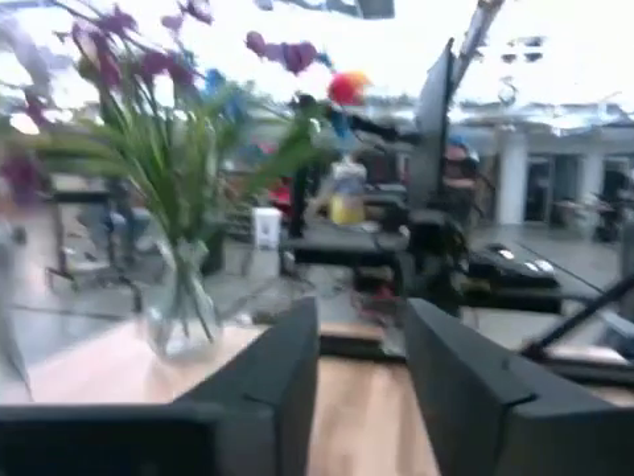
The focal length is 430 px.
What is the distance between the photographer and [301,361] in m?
0.074

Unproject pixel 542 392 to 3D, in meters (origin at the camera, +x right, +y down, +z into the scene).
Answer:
(0.032, 0.022, 0.060)

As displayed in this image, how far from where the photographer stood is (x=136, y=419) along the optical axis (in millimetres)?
35

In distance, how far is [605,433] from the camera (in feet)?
0.132

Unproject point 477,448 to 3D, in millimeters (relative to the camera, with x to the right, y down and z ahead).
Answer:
(26, 33, 67)

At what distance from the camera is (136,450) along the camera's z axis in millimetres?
36

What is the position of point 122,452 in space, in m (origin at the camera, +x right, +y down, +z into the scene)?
(-0.016, 0.018, 0.036)

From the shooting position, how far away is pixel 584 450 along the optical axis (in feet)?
0.141

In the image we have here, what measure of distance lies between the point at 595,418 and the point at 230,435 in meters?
0.036

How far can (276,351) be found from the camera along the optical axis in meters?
0.075

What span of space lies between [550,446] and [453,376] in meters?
0.026

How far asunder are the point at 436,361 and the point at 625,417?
0.151 feet

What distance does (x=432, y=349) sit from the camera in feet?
0.276

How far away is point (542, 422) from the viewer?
5.1 centimetres

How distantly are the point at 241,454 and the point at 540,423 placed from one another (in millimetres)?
36

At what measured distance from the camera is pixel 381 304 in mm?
608
